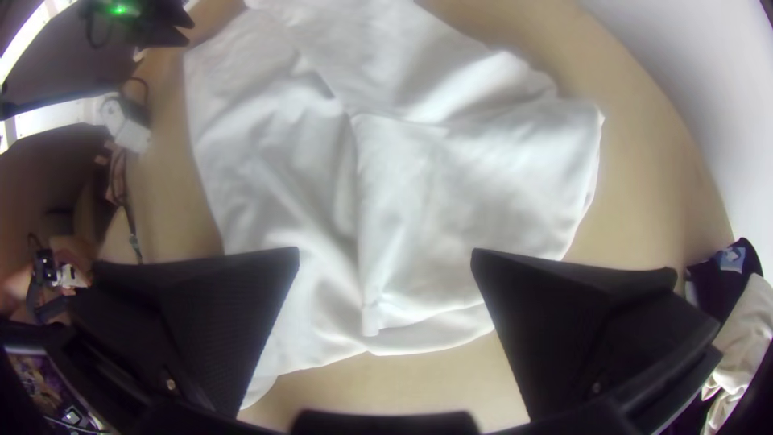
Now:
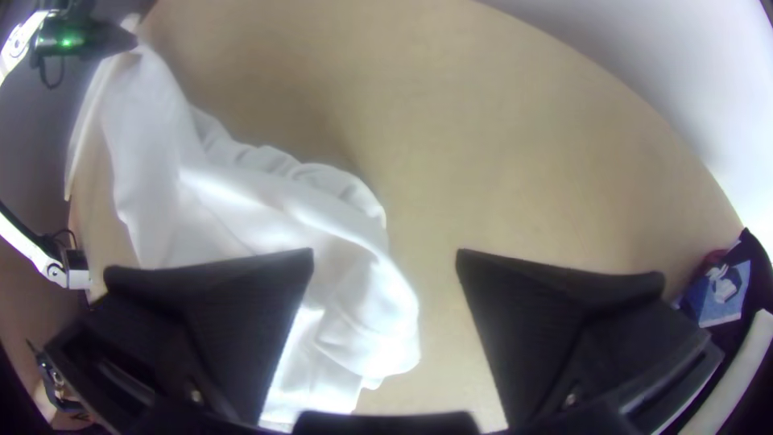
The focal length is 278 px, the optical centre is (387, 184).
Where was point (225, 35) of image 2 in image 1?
out of view
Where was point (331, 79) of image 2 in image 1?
[563, 58]
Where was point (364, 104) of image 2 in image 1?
[583, 82]
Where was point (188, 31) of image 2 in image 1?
out of view
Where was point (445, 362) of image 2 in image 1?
[608, 250]
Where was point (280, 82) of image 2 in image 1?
[526, 41]
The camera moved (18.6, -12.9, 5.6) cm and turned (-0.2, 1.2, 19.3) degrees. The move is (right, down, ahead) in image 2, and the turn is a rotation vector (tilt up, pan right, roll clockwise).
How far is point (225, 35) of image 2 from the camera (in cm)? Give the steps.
Match in image 1: out of view, so can't triangulate
Estimated depth ≈ 24.8 cm
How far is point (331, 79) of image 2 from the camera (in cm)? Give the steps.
Match in image 1: (563, 58)
Lens distortion: too large to triangulate
Estimated depth ≈ 20.3 cm
